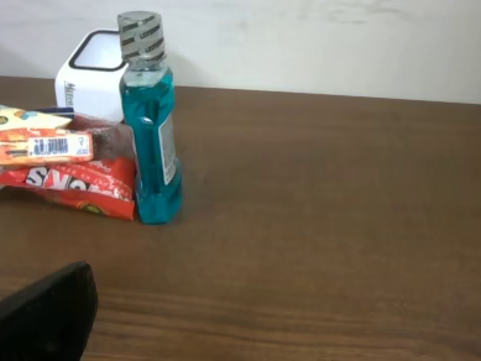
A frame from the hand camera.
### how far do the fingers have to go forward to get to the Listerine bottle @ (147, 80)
roughly 218 millimeters

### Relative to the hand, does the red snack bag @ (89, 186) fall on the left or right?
left

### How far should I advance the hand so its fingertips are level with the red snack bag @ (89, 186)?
roughly 225 millimeters

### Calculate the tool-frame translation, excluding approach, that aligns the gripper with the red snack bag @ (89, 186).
left: 174 millimeters; down: 112 millimeters

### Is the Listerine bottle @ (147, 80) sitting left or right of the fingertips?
left

